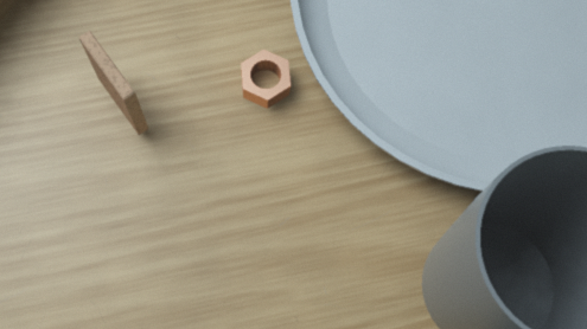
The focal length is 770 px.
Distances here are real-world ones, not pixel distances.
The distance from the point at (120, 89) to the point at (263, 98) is 0.082 metres.
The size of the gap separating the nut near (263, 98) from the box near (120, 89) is 0.054 metres.
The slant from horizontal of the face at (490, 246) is 0°.
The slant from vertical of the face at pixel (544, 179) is 2°.
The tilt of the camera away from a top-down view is 17°.
